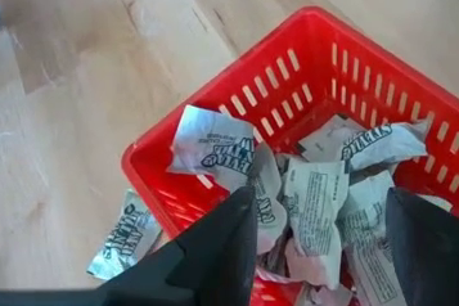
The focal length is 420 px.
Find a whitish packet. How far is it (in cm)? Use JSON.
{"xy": [214, 136], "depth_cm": 18.6}
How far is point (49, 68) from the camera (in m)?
0.291
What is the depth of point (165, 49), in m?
0.278
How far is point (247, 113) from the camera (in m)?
0.201
